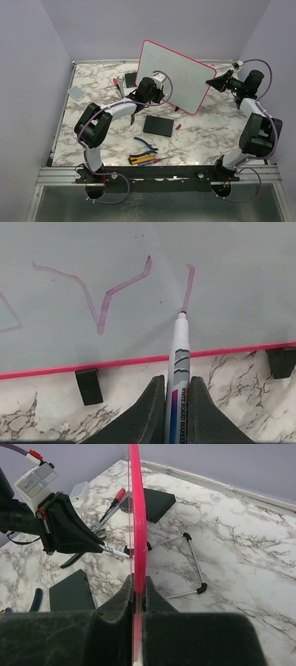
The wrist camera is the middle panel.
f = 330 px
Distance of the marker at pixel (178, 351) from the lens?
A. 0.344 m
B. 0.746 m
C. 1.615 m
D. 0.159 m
D

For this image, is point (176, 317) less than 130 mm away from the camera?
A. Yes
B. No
B

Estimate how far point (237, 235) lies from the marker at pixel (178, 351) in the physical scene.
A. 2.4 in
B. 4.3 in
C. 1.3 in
A

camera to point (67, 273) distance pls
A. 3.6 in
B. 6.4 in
B

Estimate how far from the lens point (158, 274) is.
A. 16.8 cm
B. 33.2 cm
A

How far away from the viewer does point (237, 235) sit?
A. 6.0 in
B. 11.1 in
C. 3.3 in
A

